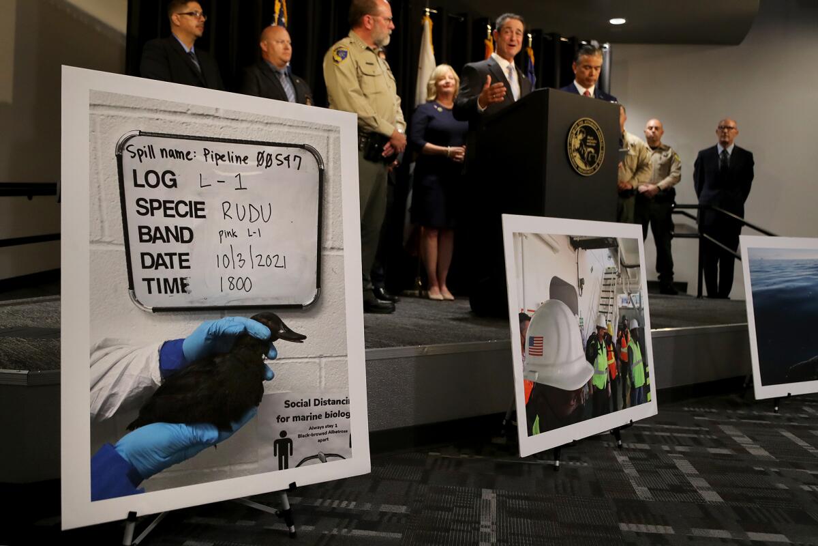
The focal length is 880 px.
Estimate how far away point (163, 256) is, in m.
1.704
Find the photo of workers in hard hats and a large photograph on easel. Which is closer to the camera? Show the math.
Photo of workers in hard hats: pixel (577, 328), depth ≈ 227.9 cm
Large photograph on easel: pixel (205, 297), depth ≈ 173.3 cm
Compare the depths: 173.3 < 227.9
Closer: large photograph on easel
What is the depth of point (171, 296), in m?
1.704
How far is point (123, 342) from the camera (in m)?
1.652
